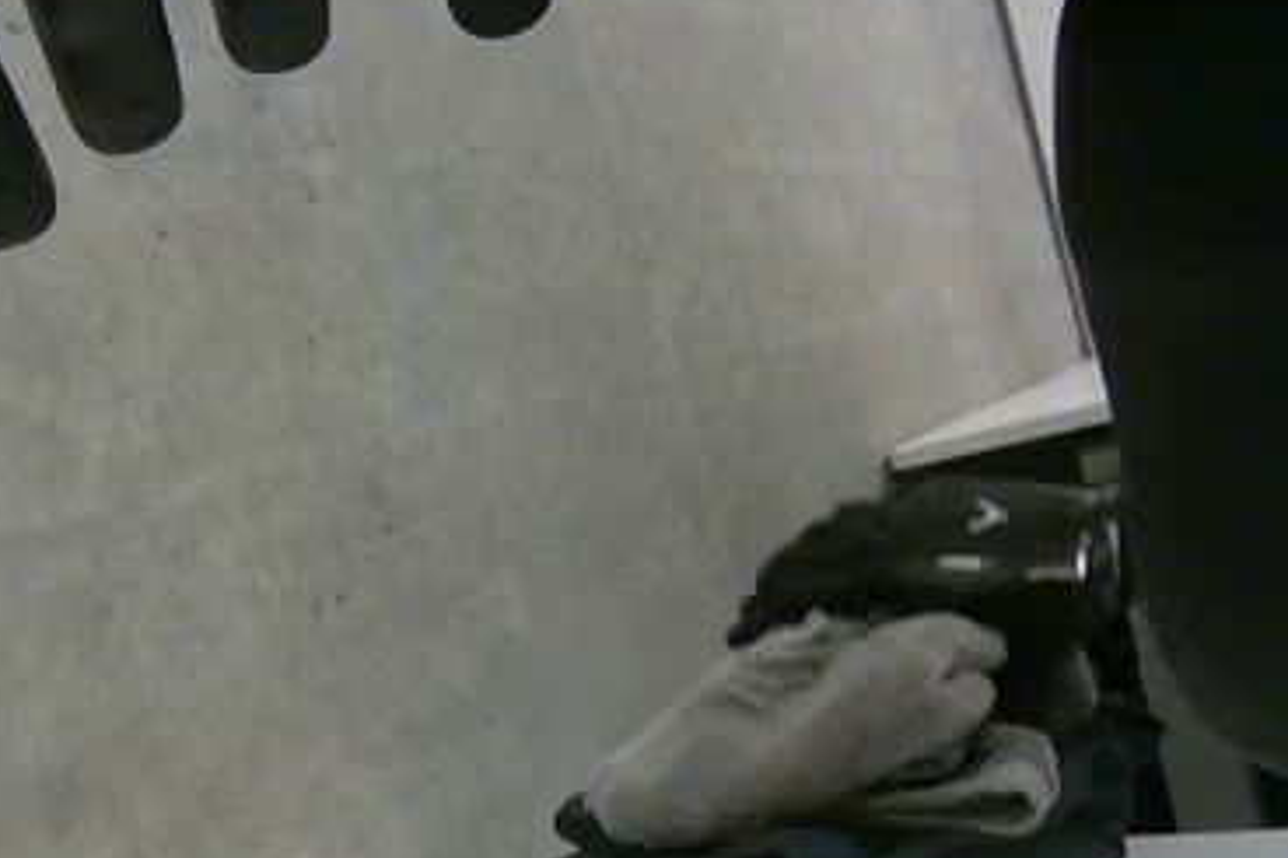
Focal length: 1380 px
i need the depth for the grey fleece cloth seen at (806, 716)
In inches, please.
roughly 23 inches

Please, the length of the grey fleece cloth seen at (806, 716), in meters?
roughly 0.19 meters

